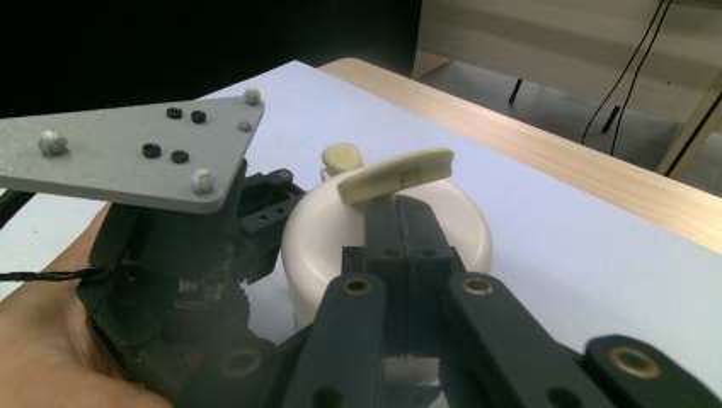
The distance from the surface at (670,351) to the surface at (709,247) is 13.5 cm.
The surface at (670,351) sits 21.0 cm from the camera.
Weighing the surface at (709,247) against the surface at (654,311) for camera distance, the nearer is the surface at (654,311).
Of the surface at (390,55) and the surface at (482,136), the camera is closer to the surface at (482,136).
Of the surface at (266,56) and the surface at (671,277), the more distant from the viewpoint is the surface at (266,56).
